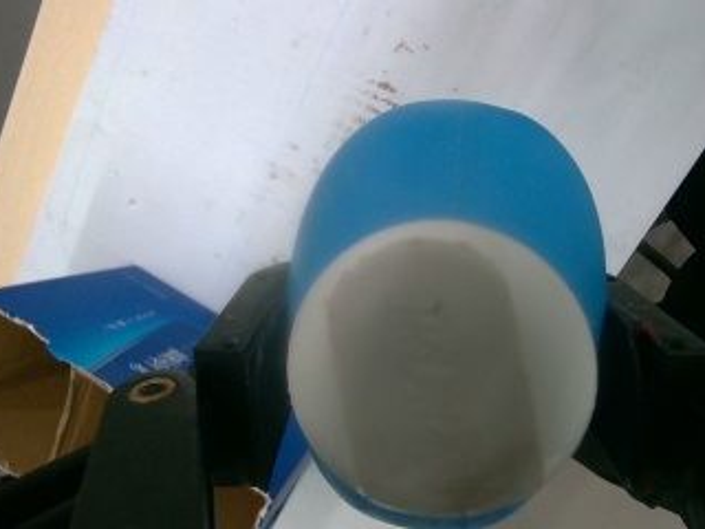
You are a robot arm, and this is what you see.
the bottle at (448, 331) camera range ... 6 cm.
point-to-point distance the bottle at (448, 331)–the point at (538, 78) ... 36 cm.
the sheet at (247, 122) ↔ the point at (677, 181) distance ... 36 cm.
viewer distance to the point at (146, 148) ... 46 cm.
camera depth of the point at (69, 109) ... 48 cm.
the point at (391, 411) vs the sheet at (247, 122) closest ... The point at (391, 411).
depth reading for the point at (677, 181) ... 35 cm.
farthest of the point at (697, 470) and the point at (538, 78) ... The point at (538, 78).
